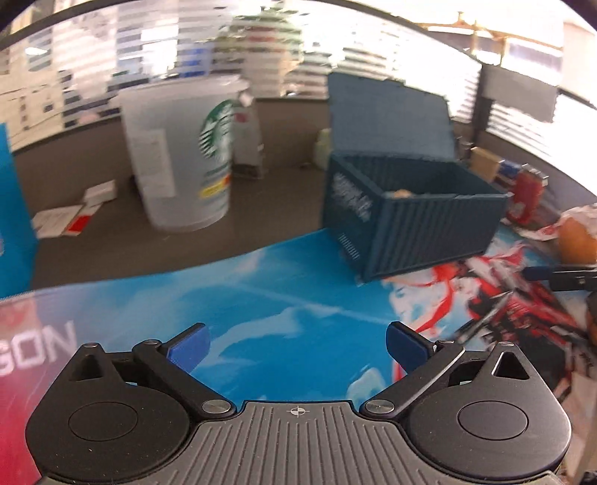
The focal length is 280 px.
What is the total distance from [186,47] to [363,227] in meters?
0.396

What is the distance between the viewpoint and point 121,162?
1.218 ft

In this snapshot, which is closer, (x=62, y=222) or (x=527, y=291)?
(x=527, y=291)

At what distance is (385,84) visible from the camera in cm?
29.3

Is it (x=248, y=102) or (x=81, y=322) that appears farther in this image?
(x=248, y=102)

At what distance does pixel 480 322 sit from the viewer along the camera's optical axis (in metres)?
0.236

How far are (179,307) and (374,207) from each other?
0.620 ft

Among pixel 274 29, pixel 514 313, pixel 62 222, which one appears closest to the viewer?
pixel 514 313

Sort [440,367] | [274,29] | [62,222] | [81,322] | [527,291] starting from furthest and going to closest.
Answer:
[274,29] > [62,222] > [527,291] > [81,322] > [440,367]

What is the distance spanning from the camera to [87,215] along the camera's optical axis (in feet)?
1.103

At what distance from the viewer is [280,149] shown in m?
0.488

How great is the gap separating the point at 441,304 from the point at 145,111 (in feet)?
1.159

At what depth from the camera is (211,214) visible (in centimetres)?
33.1

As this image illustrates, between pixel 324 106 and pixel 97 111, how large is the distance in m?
0.409

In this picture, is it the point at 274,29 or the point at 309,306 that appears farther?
the point at 274,29

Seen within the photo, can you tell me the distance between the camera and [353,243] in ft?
0.905

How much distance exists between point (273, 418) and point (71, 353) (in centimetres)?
21.3

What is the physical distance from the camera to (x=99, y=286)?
7.63 inches

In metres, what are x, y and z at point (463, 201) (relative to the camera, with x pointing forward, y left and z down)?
(0.247, -0.169, -0.058)

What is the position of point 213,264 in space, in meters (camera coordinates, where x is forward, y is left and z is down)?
(0.272, 0.087, 0.007)

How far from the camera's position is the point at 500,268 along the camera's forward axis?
31.1cm

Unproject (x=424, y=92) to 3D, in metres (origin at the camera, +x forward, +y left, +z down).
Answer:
(0.314, -0.176, -0.233)

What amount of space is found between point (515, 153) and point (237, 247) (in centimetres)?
79.9
